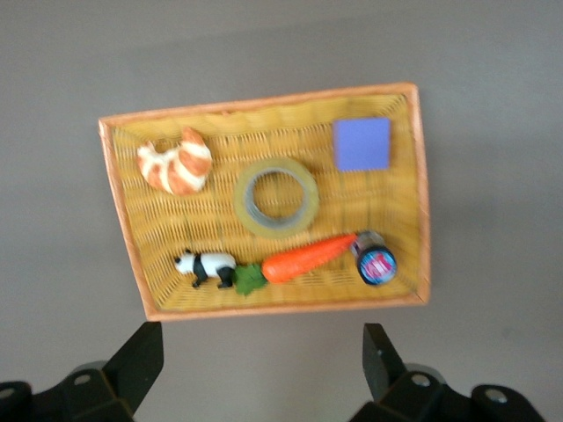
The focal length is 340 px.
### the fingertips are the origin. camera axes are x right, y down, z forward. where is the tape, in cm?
(-1.5, -4.7, 29.6)

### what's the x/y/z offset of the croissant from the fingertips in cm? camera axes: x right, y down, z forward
(-12.7, -11.9, 28.0)

